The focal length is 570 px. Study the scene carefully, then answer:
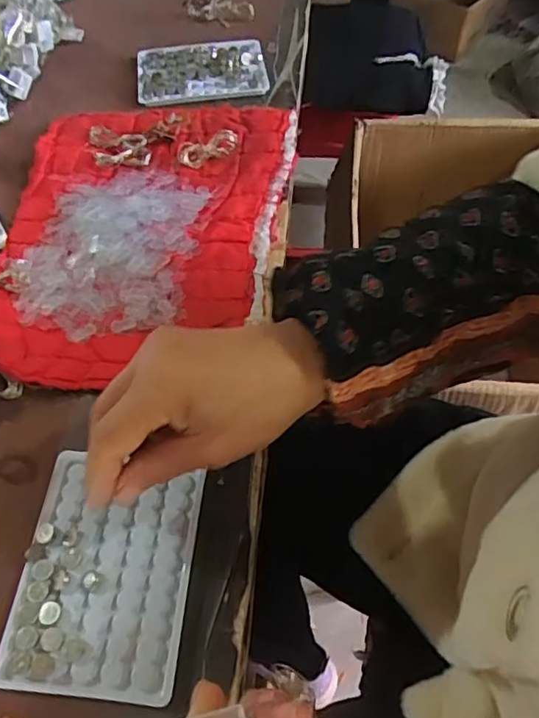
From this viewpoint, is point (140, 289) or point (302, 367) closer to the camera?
point (302, 367)

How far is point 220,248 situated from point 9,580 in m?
0.272

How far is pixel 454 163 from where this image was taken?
3.063 ft

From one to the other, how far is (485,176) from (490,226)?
727mm

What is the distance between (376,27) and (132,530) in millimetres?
1077

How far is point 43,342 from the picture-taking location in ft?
1.304

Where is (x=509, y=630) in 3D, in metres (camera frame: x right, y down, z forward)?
(0.108, 0.122, 0.257)

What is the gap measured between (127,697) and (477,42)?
220.5 centimetres

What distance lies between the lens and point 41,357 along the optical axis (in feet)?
1.273

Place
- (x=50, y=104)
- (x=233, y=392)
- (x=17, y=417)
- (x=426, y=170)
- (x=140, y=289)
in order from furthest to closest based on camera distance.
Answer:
(x=426, y=170), (x=50, y=104), (x=140, y=289), (x=17, y=417), (x=233, y=392)

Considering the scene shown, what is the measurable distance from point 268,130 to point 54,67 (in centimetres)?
25.0

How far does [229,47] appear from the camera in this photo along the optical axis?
593mm

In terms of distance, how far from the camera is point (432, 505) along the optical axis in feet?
1.435

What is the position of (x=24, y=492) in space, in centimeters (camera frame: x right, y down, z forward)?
(-15.3, 8.3, 35.1)

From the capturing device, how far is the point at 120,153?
50.4cm

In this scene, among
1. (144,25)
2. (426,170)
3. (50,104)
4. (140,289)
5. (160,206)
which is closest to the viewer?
(140,289)

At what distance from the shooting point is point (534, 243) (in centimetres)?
30.9

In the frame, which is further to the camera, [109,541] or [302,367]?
[109,541]

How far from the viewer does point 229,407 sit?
262 mm

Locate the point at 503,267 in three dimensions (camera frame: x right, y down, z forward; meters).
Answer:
(0.121, -0.048, 0.298)

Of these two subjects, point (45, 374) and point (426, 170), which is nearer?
point (45, 374)

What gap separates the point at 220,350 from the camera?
10.68 inches

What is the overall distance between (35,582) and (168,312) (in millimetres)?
196
